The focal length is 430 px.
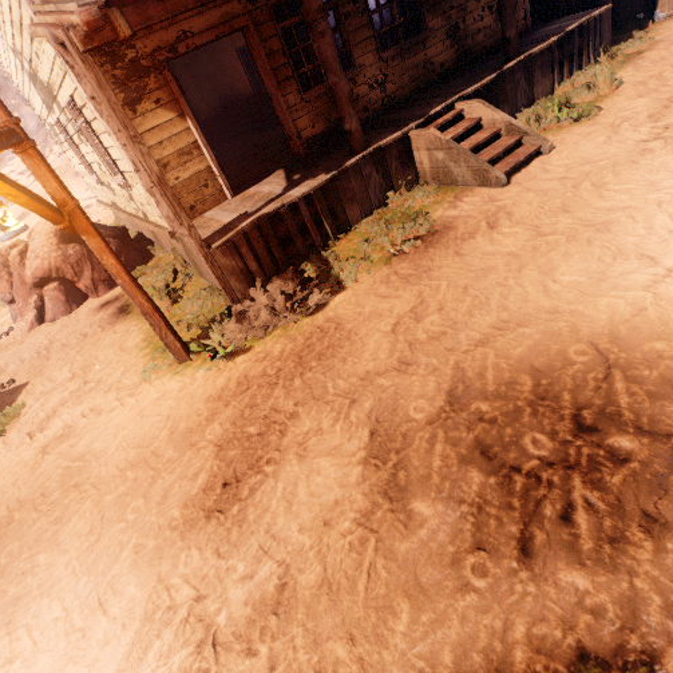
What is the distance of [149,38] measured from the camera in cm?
664

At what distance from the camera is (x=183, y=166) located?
24.3 ft

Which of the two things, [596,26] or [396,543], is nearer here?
[396,543]

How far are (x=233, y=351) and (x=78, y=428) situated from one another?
227 cm

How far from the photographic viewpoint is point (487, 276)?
486 centimetres

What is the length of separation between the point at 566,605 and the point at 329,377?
2.80m

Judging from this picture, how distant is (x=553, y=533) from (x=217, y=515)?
2.57m

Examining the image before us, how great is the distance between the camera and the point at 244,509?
3.53 metres

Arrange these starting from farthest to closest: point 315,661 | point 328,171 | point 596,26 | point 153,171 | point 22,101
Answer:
point 22,101 > point 596,26 > point 328,171 > point 153,171 > point 315,661

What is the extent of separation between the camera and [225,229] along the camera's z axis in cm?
654

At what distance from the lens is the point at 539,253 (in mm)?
4800

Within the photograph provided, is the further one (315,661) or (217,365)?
(217,365)

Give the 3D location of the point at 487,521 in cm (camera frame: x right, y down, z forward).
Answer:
(98, 120, 271)

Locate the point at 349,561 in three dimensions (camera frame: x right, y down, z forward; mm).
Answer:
(92, 1523, 2836)

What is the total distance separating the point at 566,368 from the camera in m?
3.41

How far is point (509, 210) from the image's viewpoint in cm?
585

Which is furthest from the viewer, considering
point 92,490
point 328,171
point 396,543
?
point 328,171

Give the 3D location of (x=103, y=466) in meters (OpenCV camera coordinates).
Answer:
(-2.57, 1.44, 4.74)

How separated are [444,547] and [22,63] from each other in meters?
12.5

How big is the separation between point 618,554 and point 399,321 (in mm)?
2987

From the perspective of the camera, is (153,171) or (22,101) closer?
(153,171)

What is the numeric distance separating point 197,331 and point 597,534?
18.4 ft

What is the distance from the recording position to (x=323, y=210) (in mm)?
6922
